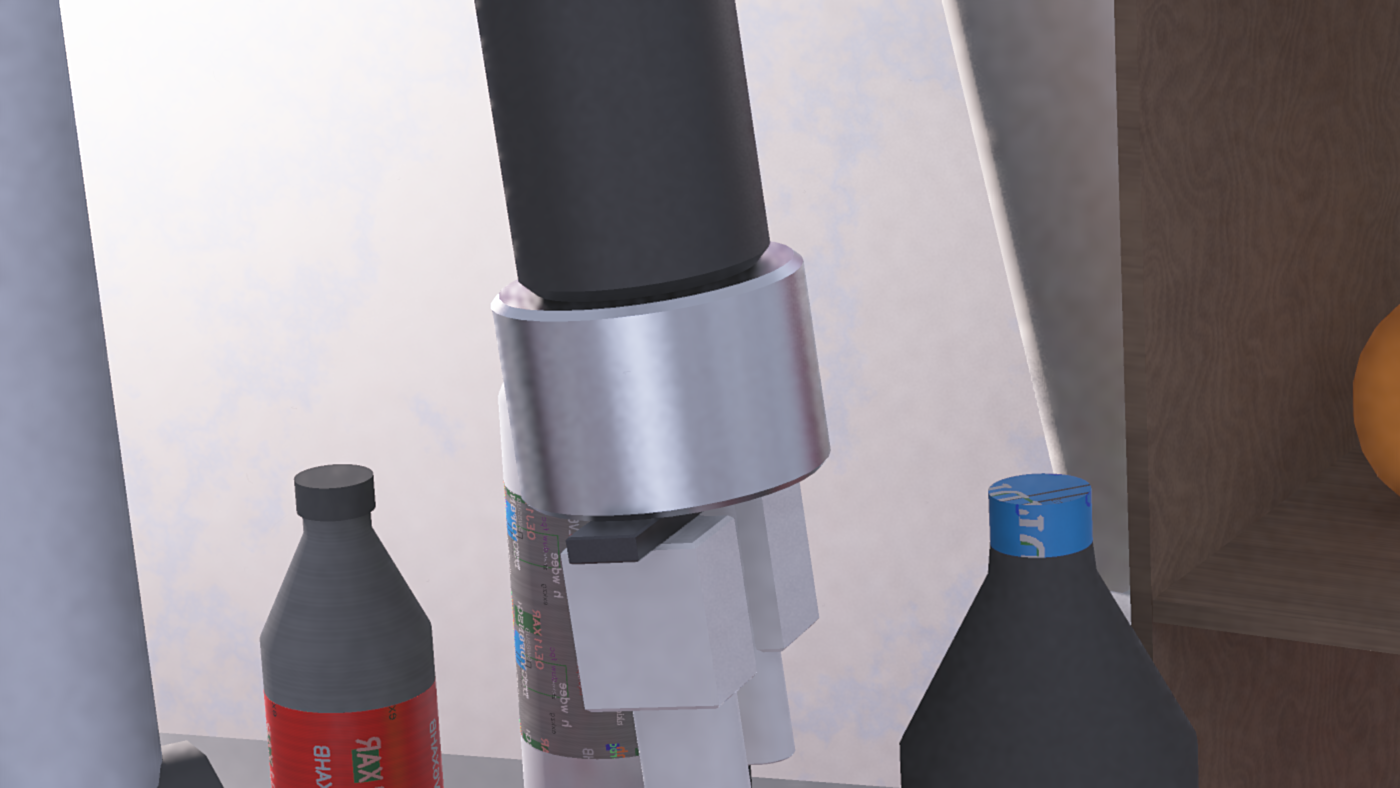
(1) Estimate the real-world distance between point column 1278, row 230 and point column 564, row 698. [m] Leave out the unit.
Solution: 0.52
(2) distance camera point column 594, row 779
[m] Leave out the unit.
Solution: 1.95
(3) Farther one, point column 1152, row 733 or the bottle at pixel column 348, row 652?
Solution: bottle at pixel column 348, row 652
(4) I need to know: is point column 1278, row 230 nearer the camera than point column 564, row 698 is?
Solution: Yep.
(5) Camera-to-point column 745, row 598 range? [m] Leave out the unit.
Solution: 1.02
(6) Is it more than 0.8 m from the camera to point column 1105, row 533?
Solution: Yep.
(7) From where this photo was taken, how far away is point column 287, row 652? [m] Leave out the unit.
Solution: 1.78
